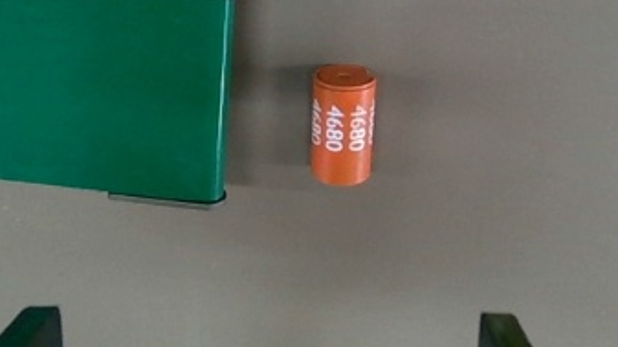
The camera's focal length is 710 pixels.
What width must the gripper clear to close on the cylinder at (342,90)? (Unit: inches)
1.7

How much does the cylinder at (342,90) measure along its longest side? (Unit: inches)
3.5

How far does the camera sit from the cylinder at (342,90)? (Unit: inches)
19.7

